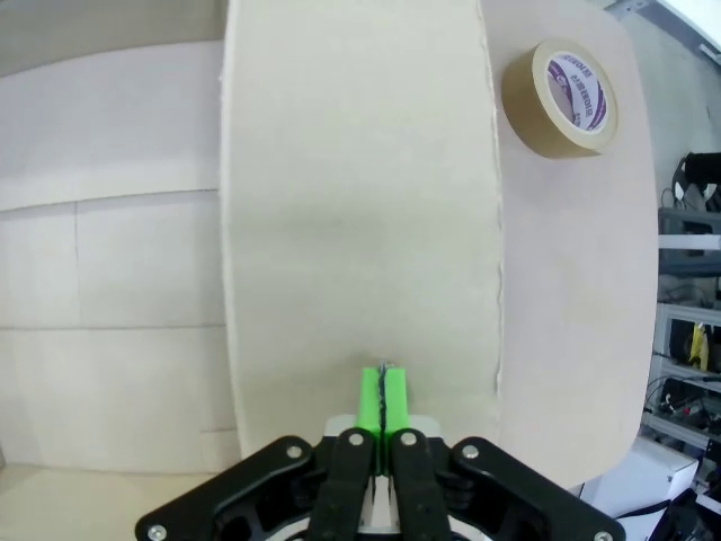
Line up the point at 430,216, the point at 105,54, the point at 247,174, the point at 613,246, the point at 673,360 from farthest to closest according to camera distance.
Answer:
the point at 673,360 > the point at 613,246 > the point at 105,54 > the point at 247,174 > the point at 430,216

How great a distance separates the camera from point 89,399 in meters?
0.256

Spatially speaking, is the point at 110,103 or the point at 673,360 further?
the point at 673,360

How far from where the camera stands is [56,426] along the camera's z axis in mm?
248

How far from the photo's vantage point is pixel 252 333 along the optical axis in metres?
0.186

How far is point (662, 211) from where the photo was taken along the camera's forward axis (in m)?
1.606

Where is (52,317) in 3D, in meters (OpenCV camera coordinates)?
(-0.240, 0.029, 0.246)

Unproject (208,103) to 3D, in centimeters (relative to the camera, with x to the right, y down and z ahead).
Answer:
(-11.5, -13.3, 26.7)

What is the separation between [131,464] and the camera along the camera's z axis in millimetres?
267

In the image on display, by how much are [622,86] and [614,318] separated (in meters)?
0.279

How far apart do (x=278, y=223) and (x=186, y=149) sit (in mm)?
148

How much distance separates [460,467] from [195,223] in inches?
9.78

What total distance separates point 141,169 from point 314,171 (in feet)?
0.567

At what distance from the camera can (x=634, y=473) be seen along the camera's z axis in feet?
4.344

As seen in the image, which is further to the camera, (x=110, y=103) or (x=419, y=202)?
(x=110, y=103)

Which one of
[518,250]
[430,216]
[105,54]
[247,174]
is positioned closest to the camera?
[430,216]

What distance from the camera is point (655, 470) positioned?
4.036ft

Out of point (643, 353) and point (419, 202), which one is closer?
point (419, 202)

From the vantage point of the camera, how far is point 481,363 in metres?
0.149

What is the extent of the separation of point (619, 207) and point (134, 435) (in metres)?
0.519

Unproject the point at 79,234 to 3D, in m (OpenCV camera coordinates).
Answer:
(-0.212, -0.034, 0.249)

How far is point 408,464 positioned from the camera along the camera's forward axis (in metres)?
0.089

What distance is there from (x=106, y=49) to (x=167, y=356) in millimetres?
249
